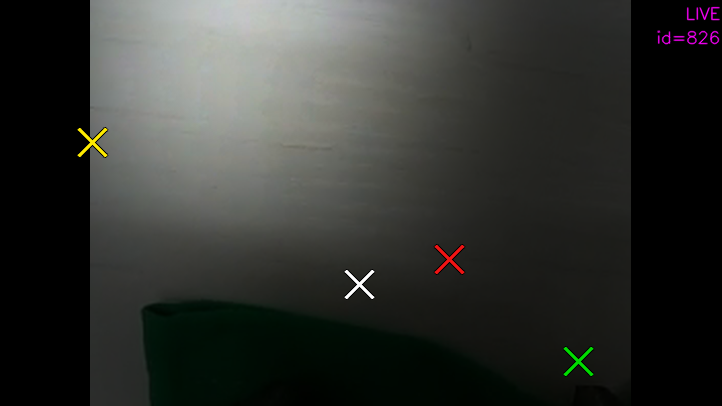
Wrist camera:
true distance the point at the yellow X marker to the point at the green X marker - 0.094 metres
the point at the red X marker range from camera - 0.141 metres
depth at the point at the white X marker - 0.145 metres
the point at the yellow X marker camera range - 0.148 metres
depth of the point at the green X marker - 0.141 metres
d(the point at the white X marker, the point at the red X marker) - 0.017 metres
